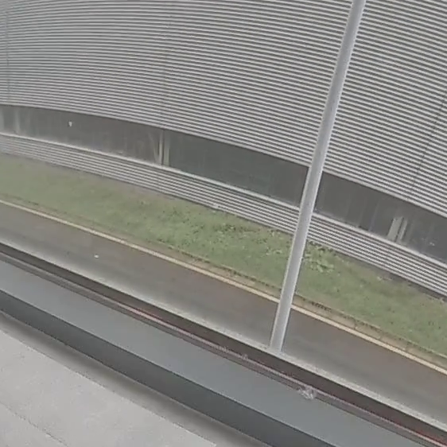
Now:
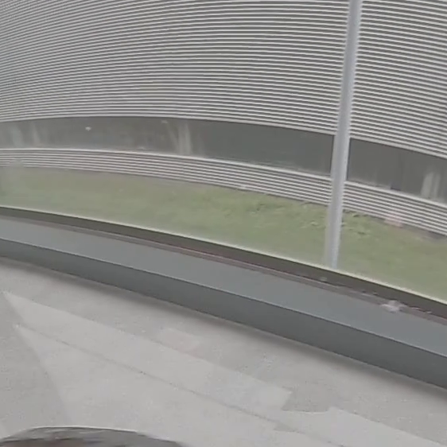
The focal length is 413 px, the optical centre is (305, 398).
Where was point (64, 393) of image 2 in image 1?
out of view
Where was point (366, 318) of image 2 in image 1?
[279, 404]
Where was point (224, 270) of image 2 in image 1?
[147, 333]
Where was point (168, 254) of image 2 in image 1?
[95, 307]
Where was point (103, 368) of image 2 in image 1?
[13, 423]
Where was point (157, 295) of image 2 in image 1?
[79, 348]
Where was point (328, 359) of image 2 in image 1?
[238, 441]
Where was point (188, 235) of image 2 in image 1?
[118, 289]
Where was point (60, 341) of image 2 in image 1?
out of view
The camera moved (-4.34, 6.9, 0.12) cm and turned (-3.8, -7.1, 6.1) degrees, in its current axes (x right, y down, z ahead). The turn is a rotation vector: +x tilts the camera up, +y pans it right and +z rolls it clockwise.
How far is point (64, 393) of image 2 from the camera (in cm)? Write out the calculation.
In image 1: out of view, so can't triangulate
Depth by eye ≈ 44.1 cm
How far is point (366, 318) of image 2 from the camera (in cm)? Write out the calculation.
In image 1: (279, 404)
Lens distortion: small
Without the rotation = (279, 404) rotated by (3.8, 7.1, -6.1) degrees = (329, 377)
Shift in y = 377 - 318 = 59 px
Pixels from centre = 377 - 398 = -21 px
Depth = (focal length · move down - pixels from centre · move ahead) / shift = (413 · 6.9 - (-21) · 0.12) / 59 = (2849.7 - (-2.52)) / 59 = 2852.22 / 59 = 48.3 cm
